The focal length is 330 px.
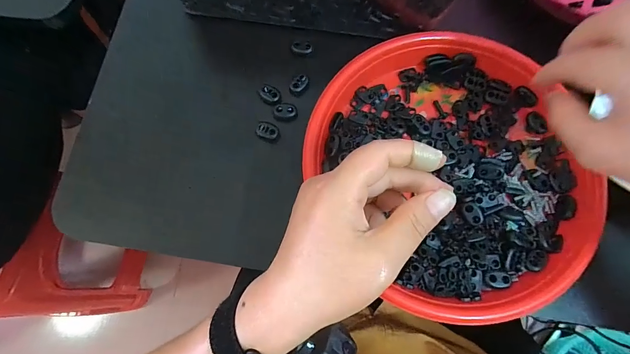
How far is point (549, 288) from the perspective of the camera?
0.249 meters

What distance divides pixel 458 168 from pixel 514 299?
0.111m

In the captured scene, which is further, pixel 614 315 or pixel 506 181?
pixel 614 315

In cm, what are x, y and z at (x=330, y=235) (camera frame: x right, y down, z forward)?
(0.9, 3.3, 18.4)

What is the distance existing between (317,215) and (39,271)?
25.51 inches

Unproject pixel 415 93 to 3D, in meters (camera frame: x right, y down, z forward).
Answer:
(0.094, -0.079, 0.310)

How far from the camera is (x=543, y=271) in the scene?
26.0cm

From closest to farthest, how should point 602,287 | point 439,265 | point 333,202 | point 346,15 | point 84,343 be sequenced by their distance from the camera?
point 333,202 < point 439,265 < point 346,15 < point 602,287 < point 84,343

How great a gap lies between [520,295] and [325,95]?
0.727 feet

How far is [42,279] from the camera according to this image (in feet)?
1.922

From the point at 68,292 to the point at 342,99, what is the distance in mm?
701

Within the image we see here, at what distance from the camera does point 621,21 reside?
192mm

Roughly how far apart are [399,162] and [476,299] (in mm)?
139

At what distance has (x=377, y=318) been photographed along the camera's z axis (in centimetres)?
36.0

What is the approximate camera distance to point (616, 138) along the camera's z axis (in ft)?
0.632

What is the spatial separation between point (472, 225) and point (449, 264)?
38 mm

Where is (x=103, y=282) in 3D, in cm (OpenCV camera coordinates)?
(-65.6, 32.9, 102.1)

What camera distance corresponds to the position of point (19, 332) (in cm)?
97.7

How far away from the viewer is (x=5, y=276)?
0.534m

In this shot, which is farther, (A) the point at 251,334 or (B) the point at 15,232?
(B) the point at 15,232

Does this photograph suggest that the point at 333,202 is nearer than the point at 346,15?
Yes

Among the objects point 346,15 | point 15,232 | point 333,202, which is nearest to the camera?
point 333,202

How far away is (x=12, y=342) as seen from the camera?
977 mm
